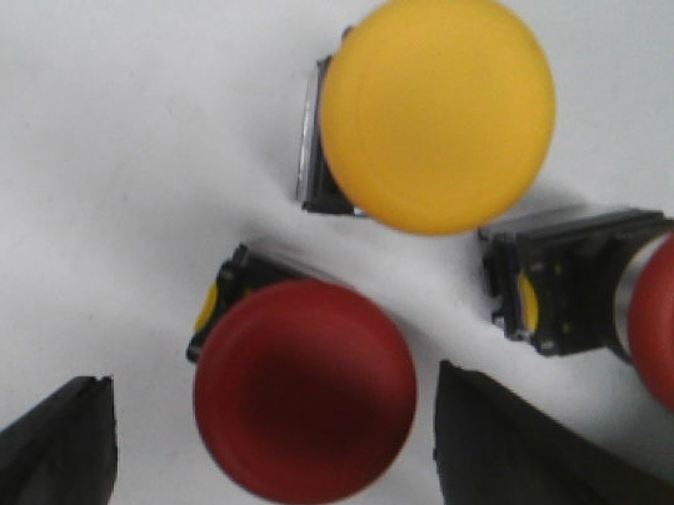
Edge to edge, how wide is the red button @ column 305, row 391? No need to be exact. around 4 centimetres
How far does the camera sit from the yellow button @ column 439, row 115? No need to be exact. around 10 centimetres
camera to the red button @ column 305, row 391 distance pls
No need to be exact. around 10 centimetres
